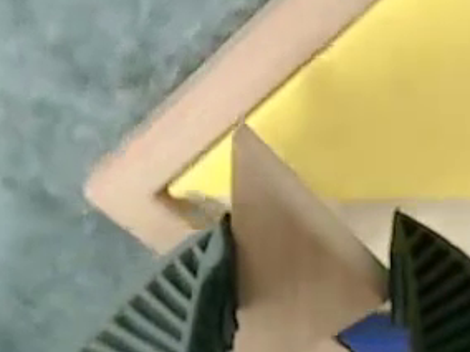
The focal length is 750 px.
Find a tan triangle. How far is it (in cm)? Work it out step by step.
Location: (310, 281)
Opposite edges: (237, 256), (373, 254)
Size in the image = √((373 - 237)² + (256 - 254)²) = 136 px
True size ≈ 2.2 cm
Distance = focal length · true size / size in the image = 750 · 2.2 / 136 = 12.1 cm
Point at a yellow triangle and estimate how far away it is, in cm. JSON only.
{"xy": [434, 99], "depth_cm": 13.3}
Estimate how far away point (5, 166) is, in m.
0.150
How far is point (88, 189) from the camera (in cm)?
14.6
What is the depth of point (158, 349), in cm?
9.6
